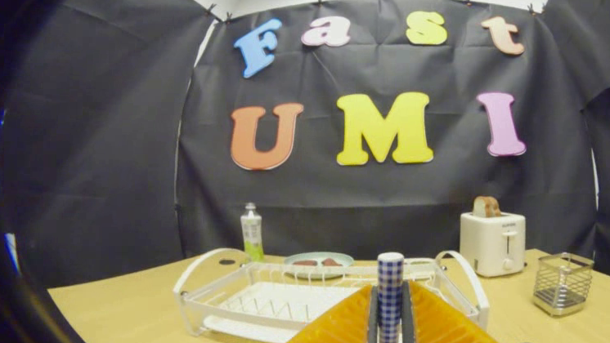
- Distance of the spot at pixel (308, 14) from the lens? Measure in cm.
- 113.2 cm.
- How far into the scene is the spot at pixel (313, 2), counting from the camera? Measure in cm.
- 114.3 cm.
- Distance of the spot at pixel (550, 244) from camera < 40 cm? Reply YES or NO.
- NO.
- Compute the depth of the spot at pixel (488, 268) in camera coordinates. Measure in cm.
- 46.3 cm.
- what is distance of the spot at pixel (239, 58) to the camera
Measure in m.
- 1.161 m.
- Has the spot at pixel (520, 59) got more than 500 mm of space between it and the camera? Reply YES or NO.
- YES.
